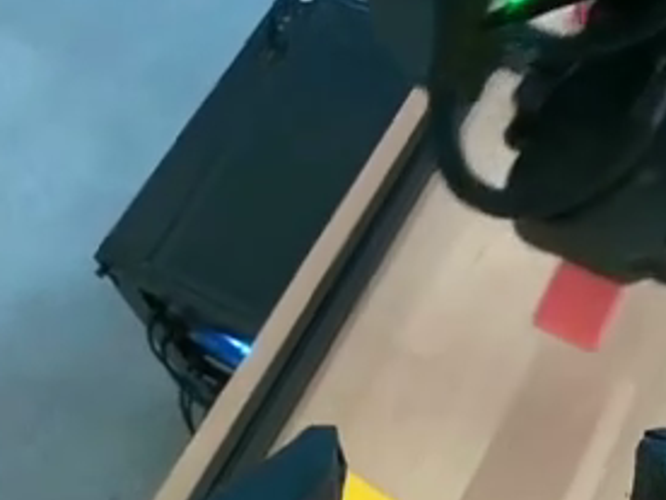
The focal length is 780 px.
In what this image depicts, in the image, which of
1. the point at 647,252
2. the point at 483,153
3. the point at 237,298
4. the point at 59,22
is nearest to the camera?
the point at 647,252

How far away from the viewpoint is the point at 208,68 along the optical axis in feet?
5.003

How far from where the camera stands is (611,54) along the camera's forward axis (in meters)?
0.237

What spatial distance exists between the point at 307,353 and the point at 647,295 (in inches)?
7.87

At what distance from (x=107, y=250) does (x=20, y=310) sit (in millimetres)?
538

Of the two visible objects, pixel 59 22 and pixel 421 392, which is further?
pixel 59 22

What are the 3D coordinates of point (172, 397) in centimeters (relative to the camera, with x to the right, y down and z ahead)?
(-24.6, 23.0, 122.9)

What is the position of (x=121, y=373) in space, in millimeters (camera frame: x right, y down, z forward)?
(-327, 195, 1250)

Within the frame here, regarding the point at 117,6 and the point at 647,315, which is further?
the point at 117,6

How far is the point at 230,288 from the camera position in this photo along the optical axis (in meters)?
0.816

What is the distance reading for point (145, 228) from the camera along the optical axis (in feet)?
2.803

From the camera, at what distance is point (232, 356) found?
86.7 cm

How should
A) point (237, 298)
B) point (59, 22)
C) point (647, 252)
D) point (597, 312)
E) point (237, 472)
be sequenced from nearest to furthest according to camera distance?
1. point (647, 252)
2. point (597, 312)
3. point (237, 472)
4. point (237, 298)
5. point (59, 22)

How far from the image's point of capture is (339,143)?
887 millimetres

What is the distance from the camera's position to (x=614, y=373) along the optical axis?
1.374ft

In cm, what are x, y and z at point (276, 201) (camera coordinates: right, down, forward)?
(-5.8, -5.0, 85.8)

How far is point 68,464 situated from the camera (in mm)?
1184

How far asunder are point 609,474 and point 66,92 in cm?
132.9

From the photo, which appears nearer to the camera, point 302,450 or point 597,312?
point 302,450

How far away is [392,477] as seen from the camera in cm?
39.5

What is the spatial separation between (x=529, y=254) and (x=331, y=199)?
1.393 feet

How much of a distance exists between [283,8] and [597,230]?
80.6cm

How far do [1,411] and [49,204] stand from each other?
0.364 m
